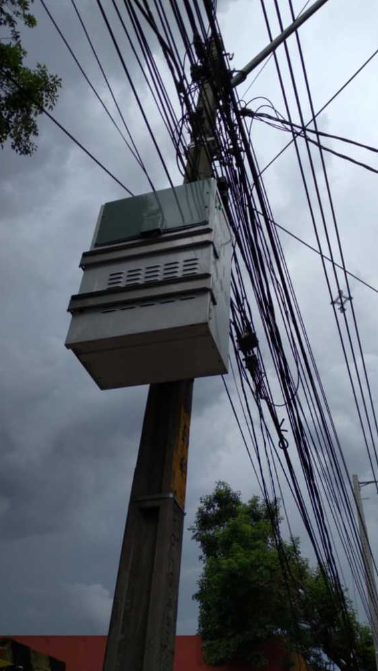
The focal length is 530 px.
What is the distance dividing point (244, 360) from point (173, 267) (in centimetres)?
223

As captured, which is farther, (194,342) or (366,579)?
(366,579)

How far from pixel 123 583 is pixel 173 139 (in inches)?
105

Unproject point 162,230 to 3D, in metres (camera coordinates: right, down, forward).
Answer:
(-0.11, -0.45, 2.28)

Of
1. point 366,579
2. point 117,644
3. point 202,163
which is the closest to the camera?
point 117,644

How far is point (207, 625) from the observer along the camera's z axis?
404 inches

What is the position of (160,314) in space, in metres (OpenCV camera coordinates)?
(-0.11, -0.08, 2.01)

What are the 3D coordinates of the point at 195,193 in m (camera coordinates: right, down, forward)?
(0.03, -0.66, 2.44)

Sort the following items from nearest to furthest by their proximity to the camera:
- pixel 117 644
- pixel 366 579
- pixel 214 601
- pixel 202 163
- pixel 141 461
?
1. pixel 117 644
2. pixel 141 461
3. pixel 202 163
4. pixel 366 579
5. pixel 214 601

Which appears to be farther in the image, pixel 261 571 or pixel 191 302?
pixel 261 571

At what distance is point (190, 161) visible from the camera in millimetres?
3342

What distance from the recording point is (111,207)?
2539mm

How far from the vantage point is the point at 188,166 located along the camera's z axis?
3.32 metres

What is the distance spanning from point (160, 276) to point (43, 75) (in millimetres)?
2652

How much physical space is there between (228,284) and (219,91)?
1.74 meters

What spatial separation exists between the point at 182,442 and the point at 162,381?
0.27 m

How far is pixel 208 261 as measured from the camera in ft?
6.93

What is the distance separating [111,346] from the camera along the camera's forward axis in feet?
6.75

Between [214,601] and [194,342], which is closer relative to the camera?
[194,342]

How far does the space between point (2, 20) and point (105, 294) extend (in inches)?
112

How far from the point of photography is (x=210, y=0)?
2686 mm

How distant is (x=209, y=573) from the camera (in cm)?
1009

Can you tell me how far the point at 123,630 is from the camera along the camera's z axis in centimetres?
174
